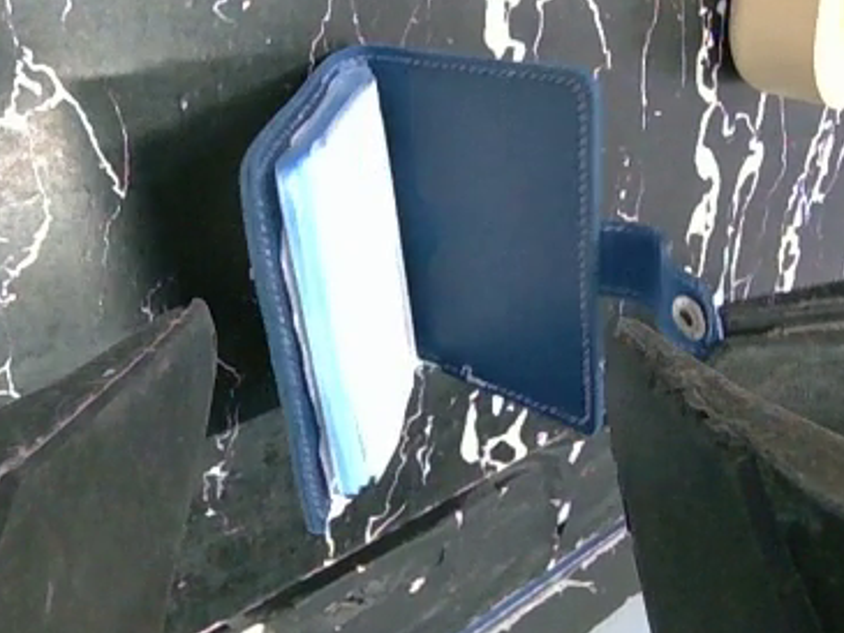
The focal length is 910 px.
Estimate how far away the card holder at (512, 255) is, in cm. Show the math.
Actual size ≈ 9.7 cm
Edge pixels: (373, 47), (503, 395)
Apparent size = √((503 − 373)² + (395 − 47)²) = 371 px
Distance from the camera = focal length × actual size / apparent size = 910 × 9.7 / 371 = 23.8 cm
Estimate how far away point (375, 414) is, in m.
0.231
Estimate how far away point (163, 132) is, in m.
0.220
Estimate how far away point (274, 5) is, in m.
0.232
